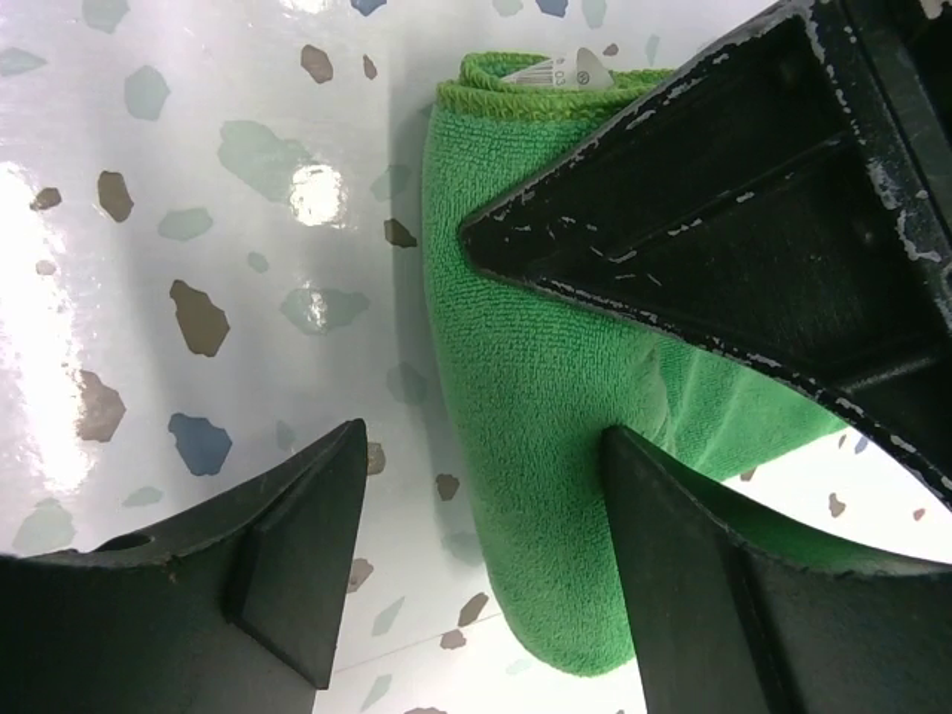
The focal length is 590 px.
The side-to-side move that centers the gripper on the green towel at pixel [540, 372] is 14 millimetres right.
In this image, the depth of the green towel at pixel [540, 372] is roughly 137 millimetres.
